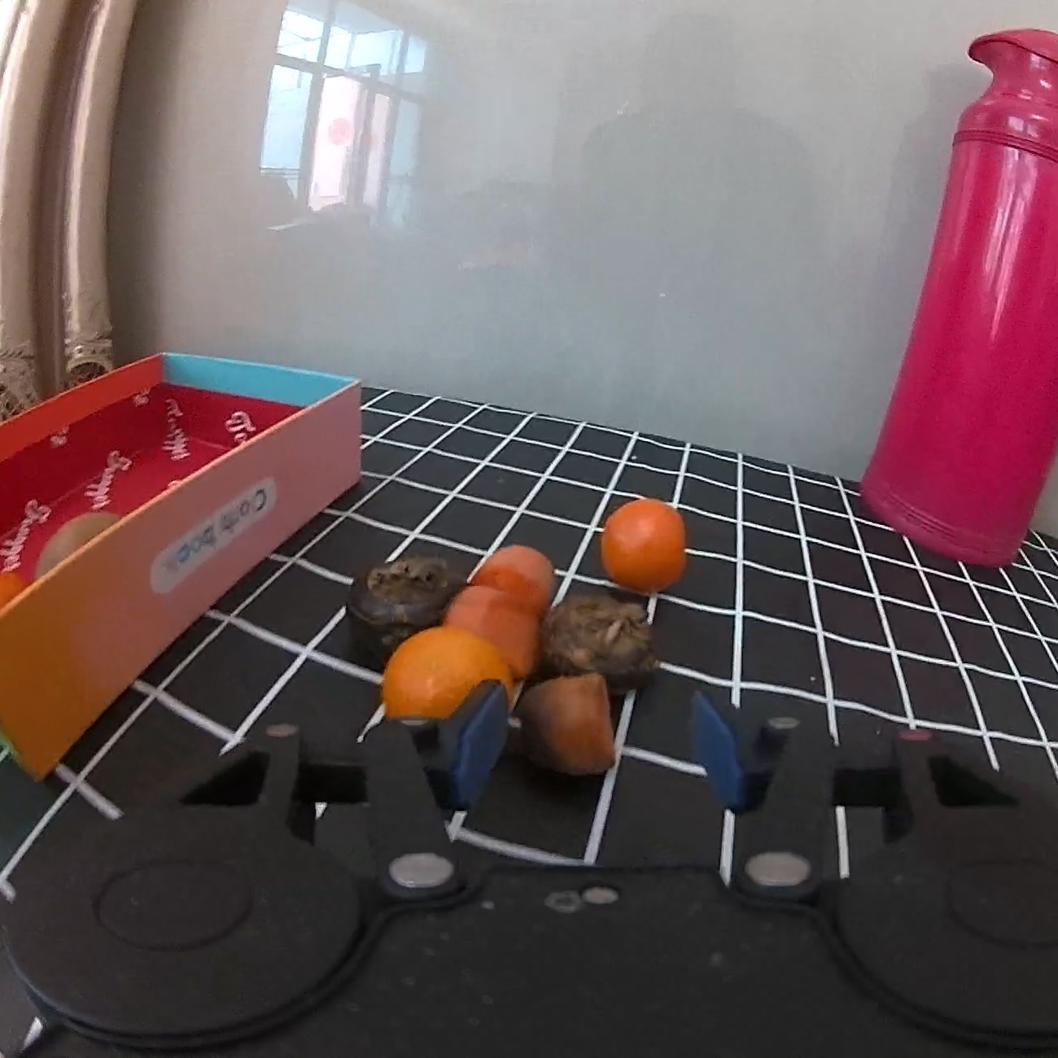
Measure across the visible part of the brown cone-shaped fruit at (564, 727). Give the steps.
Real span: about 3.0 cm
Edge pixels: (561, 676), (567, 774)
Span in pixels = sqrt((567 - 561)^2 + (774 - 676)^2) = 98 px
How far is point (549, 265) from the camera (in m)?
0.442
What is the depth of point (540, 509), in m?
0.333
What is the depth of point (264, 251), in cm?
46.4
